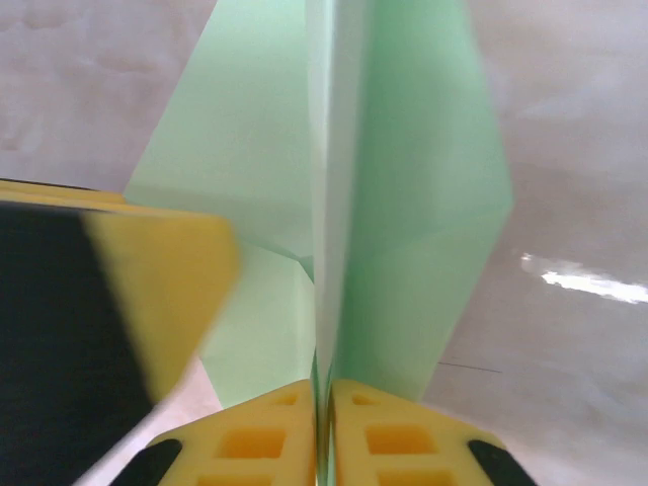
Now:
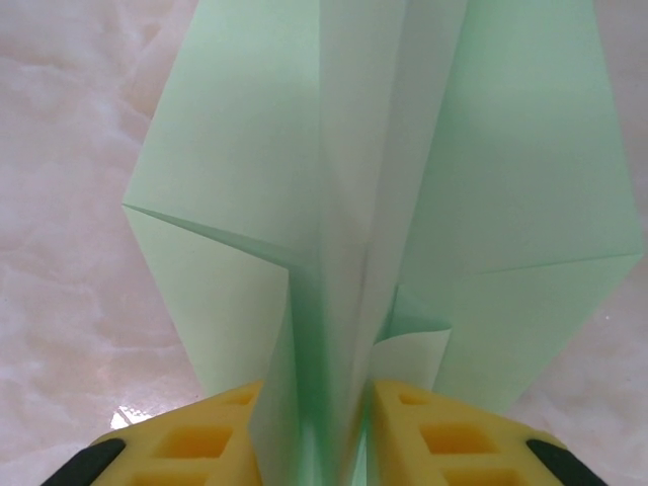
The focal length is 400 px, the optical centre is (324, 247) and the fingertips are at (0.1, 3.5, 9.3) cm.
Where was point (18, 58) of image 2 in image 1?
[115, 67]
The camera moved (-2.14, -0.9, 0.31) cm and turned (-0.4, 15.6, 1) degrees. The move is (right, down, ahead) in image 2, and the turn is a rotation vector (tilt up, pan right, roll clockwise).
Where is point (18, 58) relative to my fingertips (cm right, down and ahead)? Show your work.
Same point in image 1: (115, 67)
Lens distortion: small
Corrected for the turn = (115, 67) rotated by (0.4, -15.6, -1) degrees = (-57, 30)
Disparity in x = -57 − 18 = -75 px
Pixels from centre = -57 − 324 = -381 px
Depth = (focal length × move right − pixels from centre × move ahead) / disparity = (400 × (-2.14) − (-381) × 0.31) / (-75) = (-856 − (-118.11)) / (-75) = -737.89 / (-75) = 9.8 cm
Right of the camera = (x − centre x) × depth / focal length = (18 − 324) × 9.8 / 400 = -7.5 cm
Down from the camera = (y − centre y) × depth / focal length = (58 − 247) × 9.8 / 400 = -4.6 cm
Offset = (right, down, depth) − fingertips = (-7.5, -4.6, 9.8) − (0.1, 3.5, 9.3) = (-7.6, -8.1, 0.5) cm
Between the fingers? no
